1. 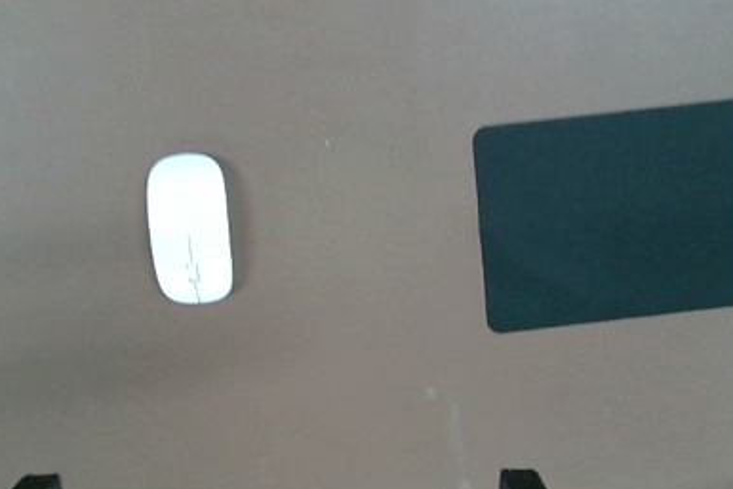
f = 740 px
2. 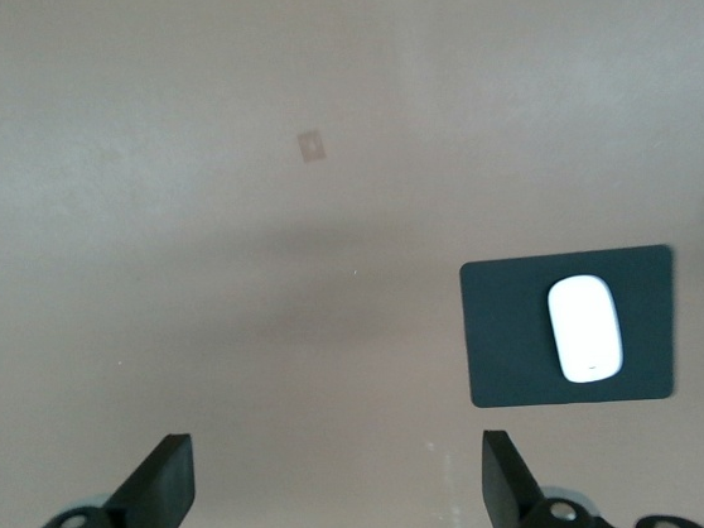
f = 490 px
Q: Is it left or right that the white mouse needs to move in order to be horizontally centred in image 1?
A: right
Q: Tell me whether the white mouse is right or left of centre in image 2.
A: right
